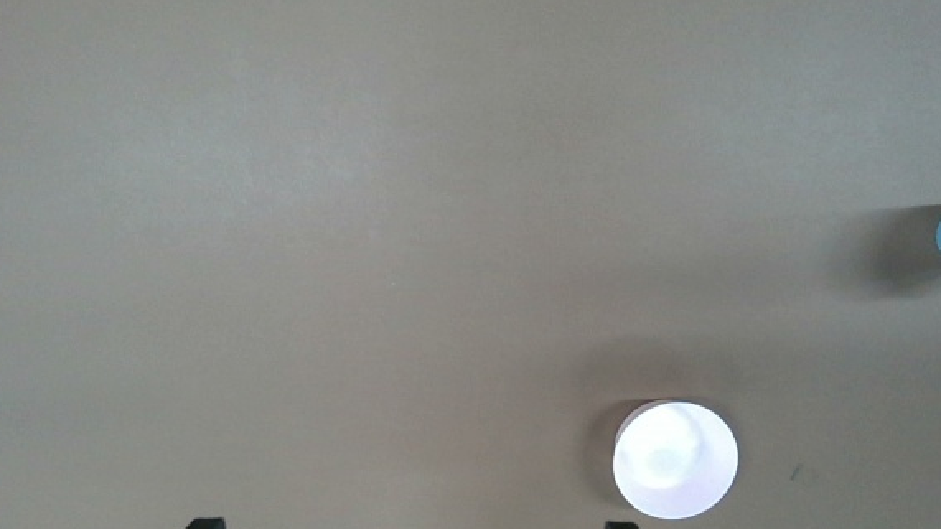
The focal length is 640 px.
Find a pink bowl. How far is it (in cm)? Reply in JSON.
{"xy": [674, 457], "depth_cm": 64.3}
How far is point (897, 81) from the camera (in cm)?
58.0
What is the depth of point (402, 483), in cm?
66.3
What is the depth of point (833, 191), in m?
0.599
